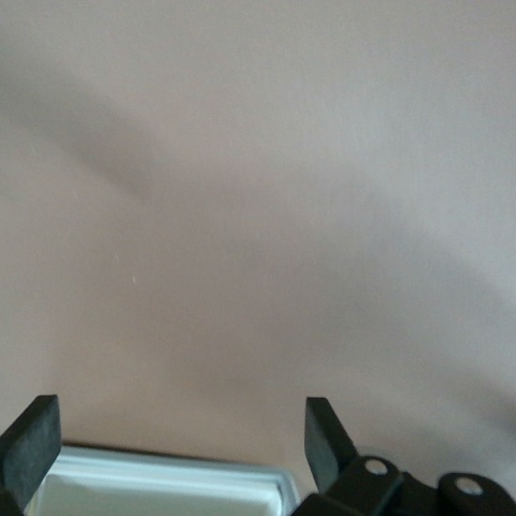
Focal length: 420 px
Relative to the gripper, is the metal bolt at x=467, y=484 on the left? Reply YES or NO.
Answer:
NO
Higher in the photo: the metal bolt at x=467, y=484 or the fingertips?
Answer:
the fingertips
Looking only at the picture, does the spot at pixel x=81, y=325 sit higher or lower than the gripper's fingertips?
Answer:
higher
